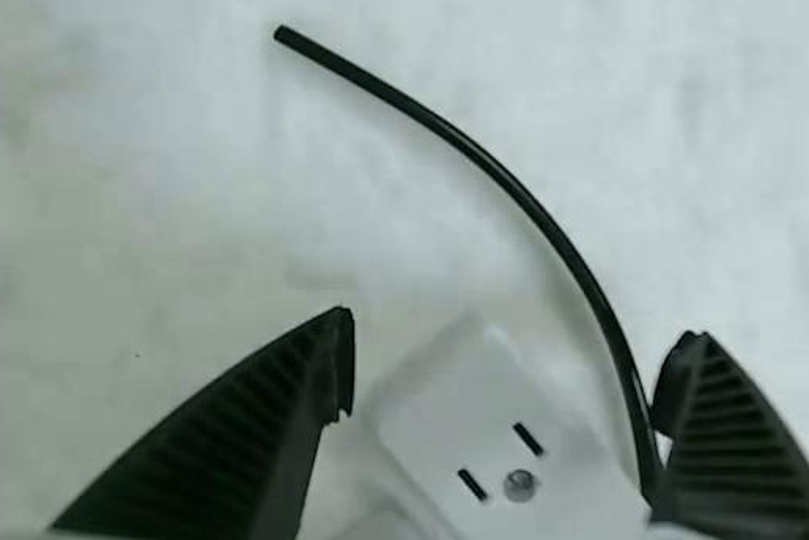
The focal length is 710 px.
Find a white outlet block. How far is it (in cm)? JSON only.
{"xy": [461, 417], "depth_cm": 12.5}
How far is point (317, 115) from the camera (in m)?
0.142
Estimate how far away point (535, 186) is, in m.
0.140
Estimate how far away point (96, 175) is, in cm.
14.5
